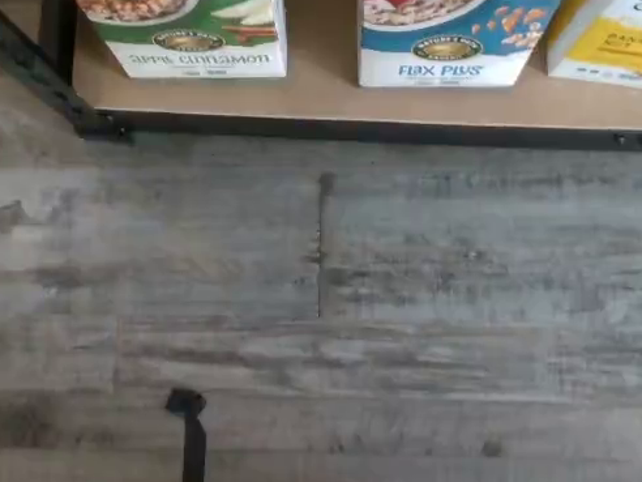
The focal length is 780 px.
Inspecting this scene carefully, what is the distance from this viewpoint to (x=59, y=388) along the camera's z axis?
70.6 cm

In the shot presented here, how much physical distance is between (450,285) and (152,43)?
324 mm

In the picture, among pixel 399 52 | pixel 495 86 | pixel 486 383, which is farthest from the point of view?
pixel 486 383

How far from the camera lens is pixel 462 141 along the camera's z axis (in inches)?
27.45

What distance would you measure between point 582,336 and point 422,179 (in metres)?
0.199

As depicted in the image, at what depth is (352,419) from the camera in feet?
2.265

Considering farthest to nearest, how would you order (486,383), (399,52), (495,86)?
(486,383) → (495,86) → (399,52)

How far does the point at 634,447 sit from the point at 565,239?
0.190 metres

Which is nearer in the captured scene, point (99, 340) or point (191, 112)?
point (191, 112)

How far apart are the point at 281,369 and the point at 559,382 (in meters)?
0.246

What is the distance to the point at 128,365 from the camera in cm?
70.5

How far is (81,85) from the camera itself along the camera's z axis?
0.650 meters

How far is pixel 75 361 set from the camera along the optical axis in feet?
2.321

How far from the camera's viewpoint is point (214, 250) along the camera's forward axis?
0.713m

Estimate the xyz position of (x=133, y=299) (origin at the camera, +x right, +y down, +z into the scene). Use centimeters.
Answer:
(-16.8, 5.3, 71.1)

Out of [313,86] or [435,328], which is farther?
[435,328]

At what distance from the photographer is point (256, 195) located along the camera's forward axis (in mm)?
717

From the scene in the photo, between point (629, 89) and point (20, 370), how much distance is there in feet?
1.881

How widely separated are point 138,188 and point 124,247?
0.055 meters

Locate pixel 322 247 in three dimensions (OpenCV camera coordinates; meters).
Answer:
(0.002, 0.006, 0.709)

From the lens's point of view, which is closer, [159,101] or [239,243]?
[159,101]

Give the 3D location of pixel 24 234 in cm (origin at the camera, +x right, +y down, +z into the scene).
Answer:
(-26.7, -0.6, 72.2)

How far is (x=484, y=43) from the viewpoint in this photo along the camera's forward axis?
553mm
